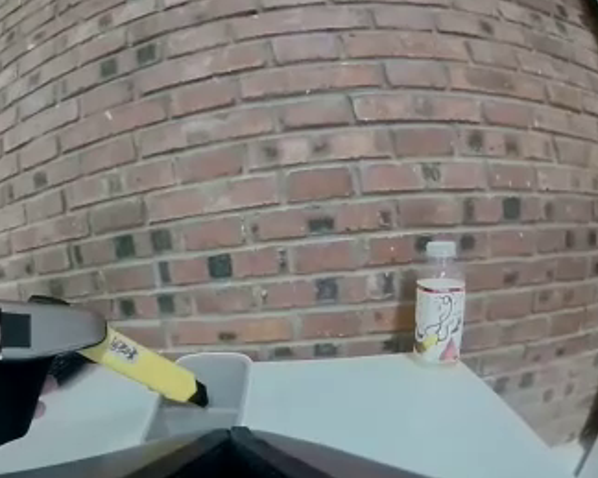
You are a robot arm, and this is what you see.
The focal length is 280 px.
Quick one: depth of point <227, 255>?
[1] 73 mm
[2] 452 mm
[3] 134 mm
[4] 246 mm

2

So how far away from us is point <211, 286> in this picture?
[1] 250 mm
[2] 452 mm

2

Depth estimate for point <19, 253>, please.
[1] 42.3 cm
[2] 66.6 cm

1

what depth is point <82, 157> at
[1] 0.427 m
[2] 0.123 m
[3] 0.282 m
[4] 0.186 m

1

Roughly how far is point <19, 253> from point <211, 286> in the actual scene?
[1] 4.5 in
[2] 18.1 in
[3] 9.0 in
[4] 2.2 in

2

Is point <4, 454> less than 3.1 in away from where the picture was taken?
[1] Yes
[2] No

2

